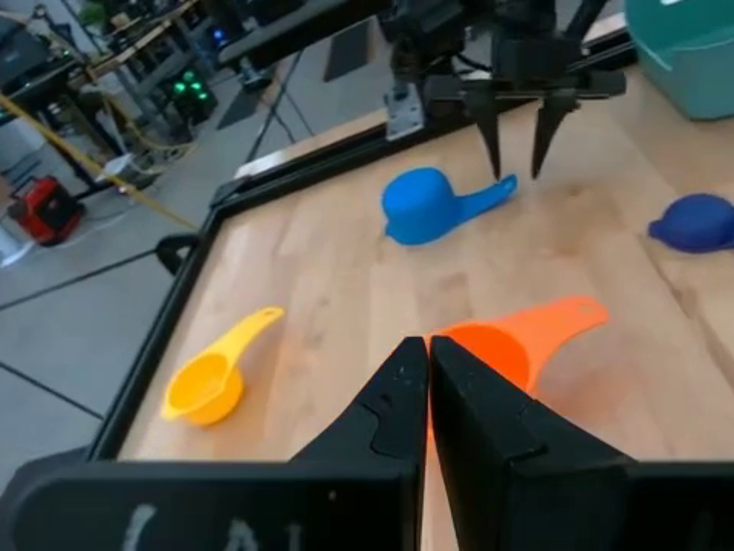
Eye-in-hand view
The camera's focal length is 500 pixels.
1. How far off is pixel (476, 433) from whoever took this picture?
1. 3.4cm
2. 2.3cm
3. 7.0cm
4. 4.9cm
3
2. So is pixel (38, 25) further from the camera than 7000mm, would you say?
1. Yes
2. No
2
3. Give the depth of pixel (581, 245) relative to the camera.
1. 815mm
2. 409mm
2
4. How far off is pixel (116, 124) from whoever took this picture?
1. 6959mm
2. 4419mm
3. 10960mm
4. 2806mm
2
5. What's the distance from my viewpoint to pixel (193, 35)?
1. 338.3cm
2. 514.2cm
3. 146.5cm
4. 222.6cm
2
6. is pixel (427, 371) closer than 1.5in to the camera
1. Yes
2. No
2
